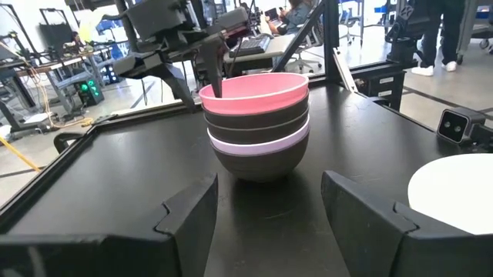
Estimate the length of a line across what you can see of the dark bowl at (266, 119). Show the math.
Actual size ≈ 12.5 cm
Edge pixels: (208, 120), (307, 107)
Size in pixels = √((307 − 208)² + (120 − 107)²) = 100 px
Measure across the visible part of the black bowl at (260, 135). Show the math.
Actual size ≈ 11.8 cm
Edge pixels: (211, 132), (303, 124)
Size in pixels = √((303 − 211)² + (132 − 124)²) = 92 px
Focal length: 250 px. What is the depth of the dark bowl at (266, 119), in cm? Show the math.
Distance from the camera = focal length × actual size ÷ size in pixels = 250 × 12.5 ÷ 100 = 31.2 cm
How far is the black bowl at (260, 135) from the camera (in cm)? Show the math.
Distance from the camera = focal length × actual size ÷ size in pixels = 250 × 11.8 ÷ 92 = 32.1 cm
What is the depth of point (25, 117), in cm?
358.8
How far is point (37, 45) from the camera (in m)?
3.712
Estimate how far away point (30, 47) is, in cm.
357.9
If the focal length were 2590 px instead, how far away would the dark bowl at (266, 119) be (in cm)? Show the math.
Distance from the camera = focal length × actual size ÷ size in pixels = 2590 × 12.5 ÷ 100 = 323.8 cm
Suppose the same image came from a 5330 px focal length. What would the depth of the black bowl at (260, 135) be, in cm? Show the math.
Distance from the camera = focal length × actual size ÷ size in pixels = 5330 × 11.8 ÷ 92 = 683.6 cm
